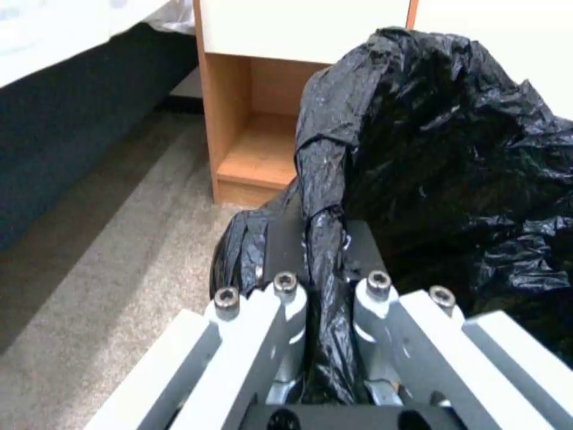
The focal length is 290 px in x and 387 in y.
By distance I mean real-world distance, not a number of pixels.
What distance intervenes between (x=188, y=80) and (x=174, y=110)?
4.30 inches

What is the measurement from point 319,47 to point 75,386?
57.8 centimetres

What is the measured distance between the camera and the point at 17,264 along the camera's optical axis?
597 millimetres

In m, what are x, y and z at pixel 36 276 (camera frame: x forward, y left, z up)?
(0.581, 0.504, -0.094)

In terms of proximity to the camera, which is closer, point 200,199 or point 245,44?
point 245,44

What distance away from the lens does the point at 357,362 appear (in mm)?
93

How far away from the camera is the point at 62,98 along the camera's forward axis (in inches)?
16.20

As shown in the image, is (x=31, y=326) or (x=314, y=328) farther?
(x=31, y=326)

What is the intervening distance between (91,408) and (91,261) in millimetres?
263

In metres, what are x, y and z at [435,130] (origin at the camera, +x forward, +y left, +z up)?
(0.165, -0.085, 0.036)

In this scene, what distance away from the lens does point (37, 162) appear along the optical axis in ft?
1.268

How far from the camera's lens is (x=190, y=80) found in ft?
3.409

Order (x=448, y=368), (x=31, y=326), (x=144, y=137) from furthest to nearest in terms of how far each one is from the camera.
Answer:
1. (x=144, y=137)
2. (x=31, y=326)
3. (x=448, y=368)

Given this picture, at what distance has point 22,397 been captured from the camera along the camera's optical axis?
0.434 meters

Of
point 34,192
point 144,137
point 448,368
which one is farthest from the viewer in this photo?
point 144,137

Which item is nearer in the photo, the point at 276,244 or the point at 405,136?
the point at 276,244

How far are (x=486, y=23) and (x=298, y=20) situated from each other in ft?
1.013

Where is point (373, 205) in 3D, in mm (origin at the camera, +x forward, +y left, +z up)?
(175, -53, 4)

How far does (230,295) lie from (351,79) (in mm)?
83

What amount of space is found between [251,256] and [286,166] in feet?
1.950

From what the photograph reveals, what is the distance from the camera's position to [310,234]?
10.5cm

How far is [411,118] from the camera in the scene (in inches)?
6.04

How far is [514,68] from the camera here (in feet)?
1.632
